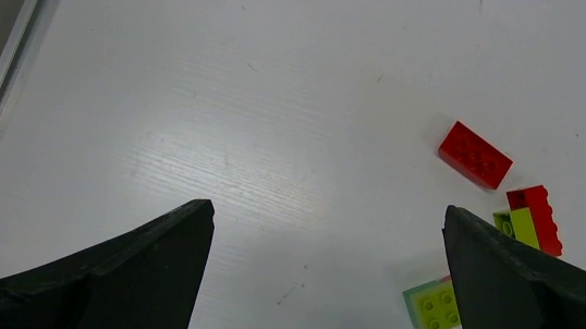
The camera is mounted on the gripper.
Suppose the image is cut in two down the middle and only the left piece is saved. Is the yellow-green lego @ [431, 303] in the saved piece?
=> No
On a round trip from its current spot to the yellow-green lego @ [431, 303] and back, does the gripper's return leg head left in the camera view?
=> Yes
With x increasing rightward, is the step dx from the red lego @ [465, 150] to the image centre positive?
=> No
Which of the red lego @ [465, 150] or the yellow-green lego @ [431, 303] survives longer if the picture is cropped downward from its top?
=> The yellow-green lego
